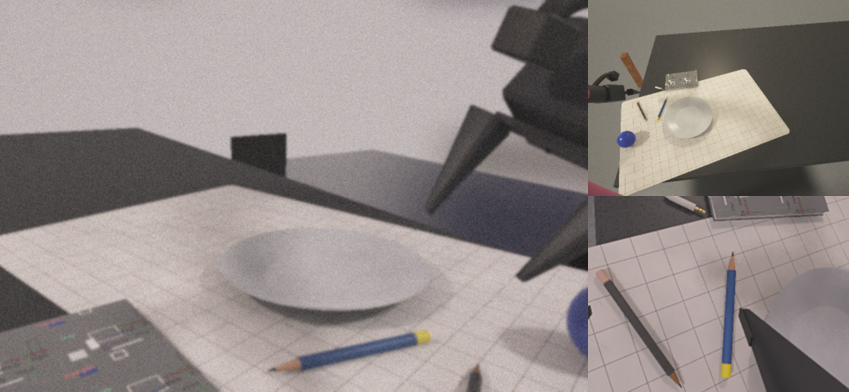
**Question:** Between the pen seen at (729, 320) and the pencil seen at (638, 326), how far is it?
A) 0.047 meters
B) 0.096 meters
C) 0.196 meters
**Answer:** B

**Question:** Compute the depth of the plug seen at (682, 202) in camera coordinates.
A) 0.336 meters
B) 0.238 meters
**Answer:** B

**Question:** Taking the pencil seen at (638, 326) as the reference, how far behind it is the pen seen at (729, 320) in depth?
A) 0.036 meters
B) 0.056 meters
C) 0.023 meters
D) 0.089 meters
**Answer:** A

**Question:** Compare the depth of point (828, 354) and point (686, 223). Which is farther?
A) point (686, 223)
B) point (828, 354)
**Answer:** B

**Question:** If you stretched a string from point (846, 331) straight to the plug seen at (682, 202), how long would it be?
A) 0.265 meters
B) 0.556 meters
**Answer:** A

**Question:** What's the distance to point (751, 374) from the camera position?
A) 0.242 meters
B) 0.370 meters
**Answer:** A

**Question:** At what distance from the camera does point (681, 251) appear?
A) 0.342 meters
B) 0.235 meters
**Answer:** B

